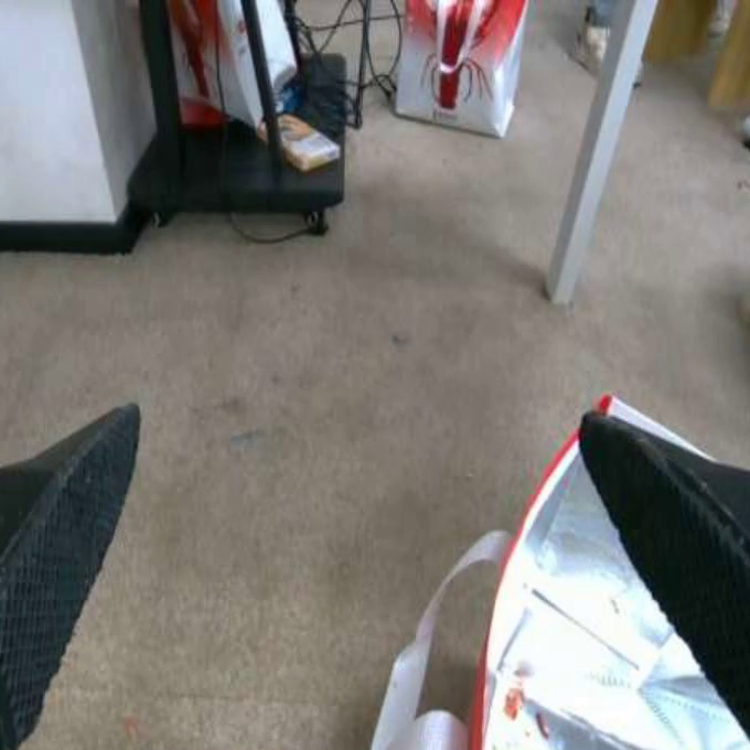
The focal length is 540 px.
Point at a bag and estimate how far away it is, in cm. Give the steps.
Position in the image: (459, 70)
Endpoints: (401, 55), (519, 69)
Size in pixels = sqrt((519 - 401)**2 + (69 - 55)**2) = 119 px
Real size ~ 29.4 cm
Depth = focal length * real size / size in pixels = 540 * 29.4 / 119 = 133.4 cm
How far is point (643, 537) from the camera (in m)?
0.101
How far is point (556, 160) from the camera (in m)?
1.274
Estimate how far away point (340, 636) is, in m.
0.546
